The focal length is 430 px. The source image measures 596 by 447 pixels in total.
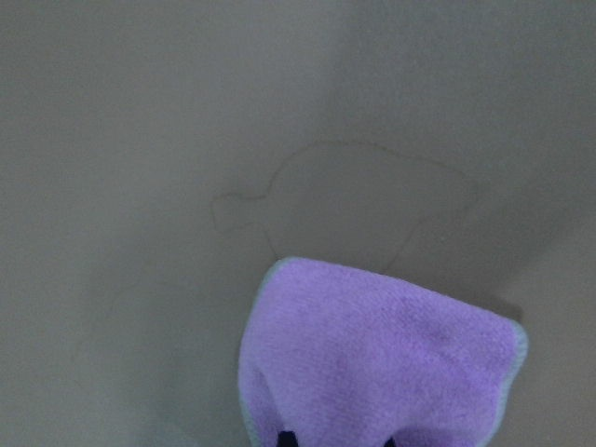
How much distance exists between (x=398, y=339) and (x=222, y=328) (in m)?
0.080

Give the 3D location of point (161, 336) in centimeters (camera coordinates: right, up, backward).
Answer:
(-6.4, -5.3, -19.9)

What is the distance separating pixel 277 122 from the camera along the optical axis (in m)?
0.170

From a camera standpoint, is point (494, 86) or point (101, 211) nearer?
point (494, 86)

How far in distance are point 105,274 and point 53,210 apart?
36 mm

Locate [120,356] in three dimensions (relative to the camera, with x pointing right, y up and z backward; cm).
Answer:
(-8.5, -6.4, -20.5)

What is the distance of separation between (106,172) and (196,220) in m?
0.043

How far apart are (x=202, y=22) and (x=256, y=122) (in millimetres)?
42

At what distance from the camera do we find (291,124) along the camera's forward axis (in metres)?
0.170

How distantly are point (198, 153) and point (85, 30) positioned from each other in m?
0.065

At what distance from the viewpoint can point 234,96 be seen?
6.68 inches

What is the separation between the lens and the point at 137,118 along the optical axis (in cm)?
17.6

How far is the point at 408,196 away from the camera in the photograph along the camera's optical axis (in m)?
0.171

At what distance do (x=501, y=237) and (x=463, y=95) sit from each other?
0.057m

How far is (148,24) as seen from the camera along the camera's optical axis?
6.57 inches

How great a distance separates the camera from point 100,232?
190mm

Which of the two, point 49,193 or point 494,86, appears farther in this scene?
point 49,193

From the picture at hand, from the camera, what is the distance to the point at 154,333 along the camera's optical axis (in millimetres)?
200

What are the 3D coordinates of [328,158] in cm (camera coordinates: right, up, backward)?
(1.2, 2.5, -17.1)

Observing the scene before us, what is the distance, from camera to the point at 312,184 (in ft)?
0.572

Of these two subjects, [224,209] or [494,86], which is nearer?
[494,86]
